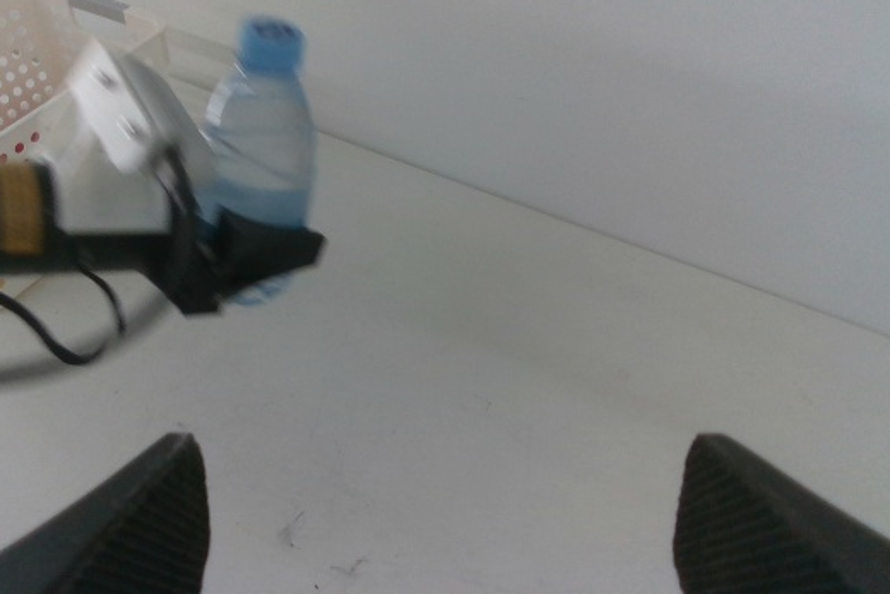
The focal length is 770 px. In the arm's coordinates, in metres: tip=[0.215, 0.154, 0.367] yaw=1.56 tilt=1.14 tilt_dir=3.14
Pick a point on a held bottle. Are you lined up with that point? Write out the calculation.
Held bottle: at (264, 141)
Where the gripper would land if lowered vertically: below the picture
Offset right in the picture ≈ -0.077 m
Offset up in the picture ≈ 0.259 m
Picture right, in the arm's axes = (cos(yaw), sin(yaw)) = (cos(1.56), sin(1.56)) = (0.011, 1.000)
Picture up, in the arm's axes = (-sin(yaw), cos(yaw)) = (-1.000, 0.011)
Move = offset right × picture right + offset up × picture up = -0.077 × (0.011, 1.000) + 0.259 × (-1.000, 0.011) = (-0.260, -0.074) m
Goal = tip + move = (0.215, 0.154) + (-0.260, -0.074) = (-0.045, 0.080) m
Distance to move = √((-0.260)² + (-0.074)²) = 0.270 m
Lined up (within 0.02 m)? 0.270 ≥ 0.02, so no
